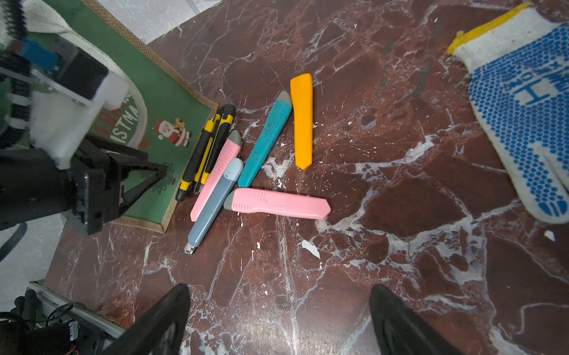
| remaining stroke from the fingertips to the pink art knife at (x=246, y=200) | 7.2 inches |
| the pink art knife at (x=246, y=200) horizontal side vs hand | left |
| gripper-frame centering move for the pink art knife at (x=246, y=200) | 1.9 inches left, 2.7 inches down |
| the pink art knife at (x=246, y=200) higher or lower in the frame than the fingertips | higher |
